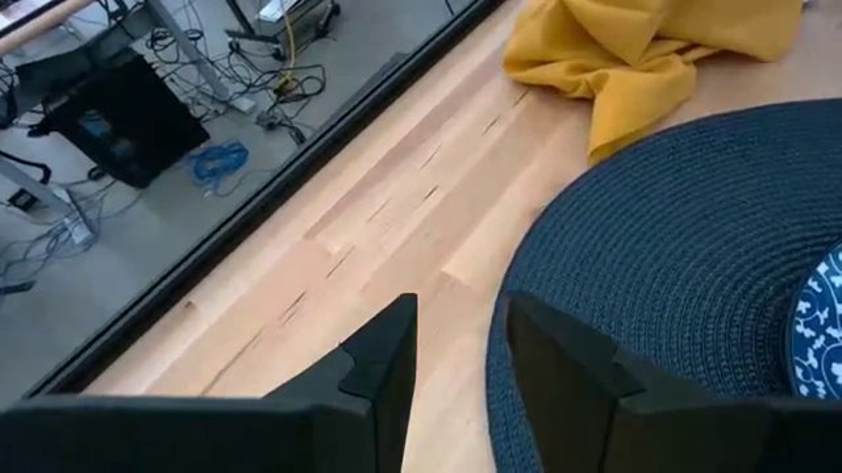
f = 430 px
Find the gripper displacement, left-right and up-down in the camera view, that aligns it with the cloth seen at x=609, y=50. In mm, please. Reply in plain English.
You'd go 129 mm to the right and 82 mm up.
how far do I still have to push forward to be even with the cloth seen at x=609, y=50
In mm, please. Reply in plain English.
254 mm along the approach axis.
